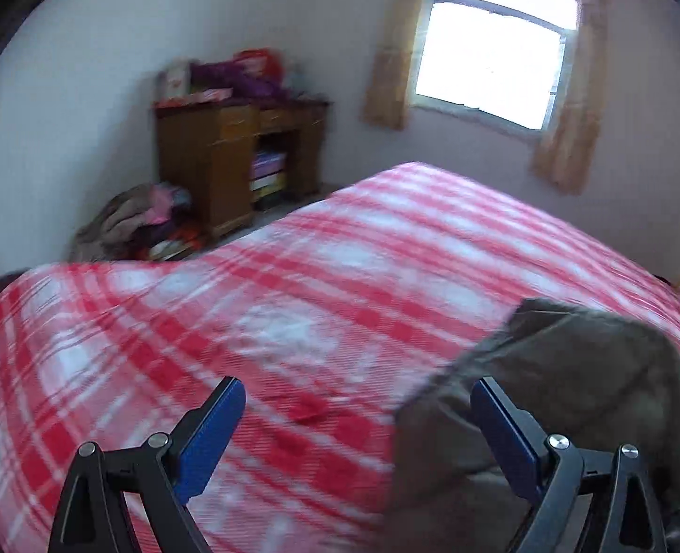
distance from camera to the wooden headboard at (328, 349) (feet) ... Can't see any wooden headboard
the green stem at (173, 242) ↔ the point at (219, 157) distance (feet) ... Not in this picture
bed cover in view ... Yes
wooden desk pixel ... (232, 161)
